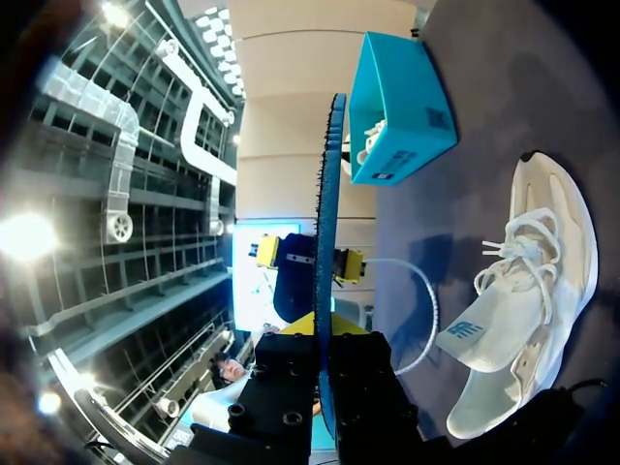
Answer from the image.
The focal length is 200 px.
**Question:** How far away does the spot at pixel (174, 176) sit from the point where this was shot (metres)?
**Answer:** Approx. 4.59 m.

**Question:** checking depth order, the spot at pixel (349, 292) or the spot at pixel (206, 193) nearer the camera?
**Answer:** The spot at pixel (349, 292).

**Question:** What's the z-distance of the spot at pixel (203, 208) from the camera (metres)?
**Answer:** Approx. 5.75 m.

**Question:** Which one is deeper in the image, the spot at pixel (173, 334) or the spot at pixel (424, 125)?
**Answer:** The spot at pixel (173, 334).

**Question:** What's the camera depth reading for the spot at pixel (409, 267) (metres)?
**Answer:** Approx. 0.52 m.

